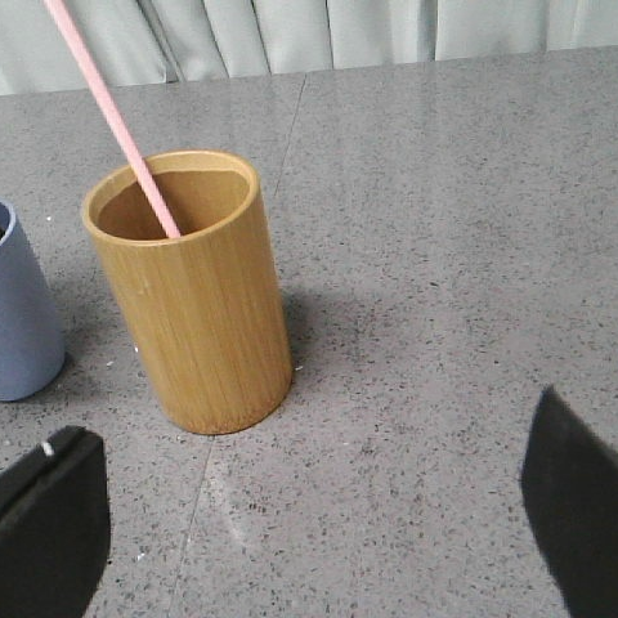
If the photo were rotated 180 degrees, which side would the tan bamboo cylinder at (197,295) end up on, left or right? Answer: Right.
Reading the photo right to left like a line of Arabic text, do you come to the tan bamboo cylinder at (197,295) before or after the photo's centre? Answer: After.
